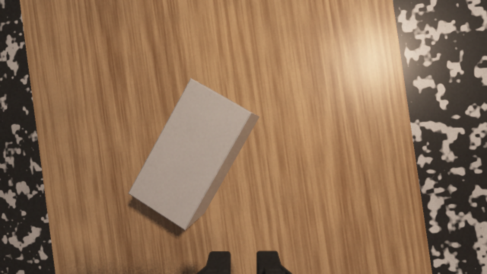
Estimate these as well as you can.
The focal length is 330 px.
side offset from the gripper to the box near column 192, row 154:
Left: 3 cm.
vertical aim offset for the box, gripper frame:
Up: 4 cm.
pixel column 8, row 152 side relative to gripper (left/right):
Left.
